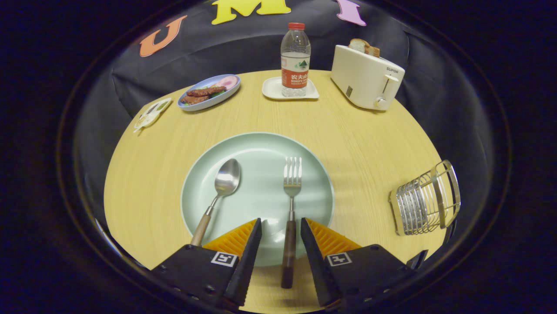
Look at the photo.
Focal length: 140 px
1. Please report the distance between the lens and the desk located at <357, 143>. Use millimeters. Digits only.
240
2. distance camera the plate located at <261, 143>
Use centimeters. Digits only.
22.5
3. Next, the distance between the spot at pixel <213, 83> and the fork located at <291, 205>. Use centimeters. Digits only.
49.8
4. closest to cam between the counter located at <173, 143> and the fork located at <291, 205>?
fork
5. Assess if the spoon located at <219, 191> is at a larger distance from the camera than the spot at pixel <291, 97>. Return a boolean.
false
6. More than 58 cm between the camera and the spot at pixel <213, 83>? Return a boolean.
false
